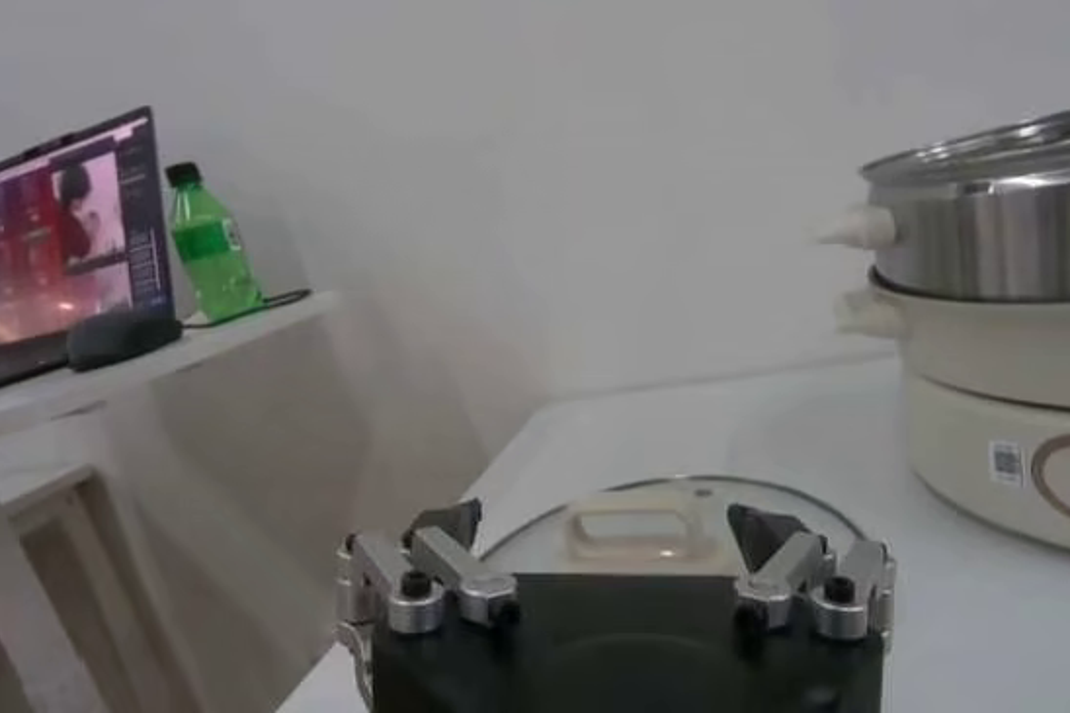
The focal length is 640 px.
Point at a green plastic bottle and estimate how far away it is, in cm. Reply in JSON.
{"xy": [213, 241], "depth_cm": 67.4}
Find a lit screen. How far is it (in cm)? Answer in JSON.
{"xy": [65, 229], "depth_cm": 81.3}
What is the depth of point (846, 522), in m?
0.428
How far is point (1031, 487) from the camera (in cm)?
34.6
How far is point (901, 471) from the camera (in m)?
0.480
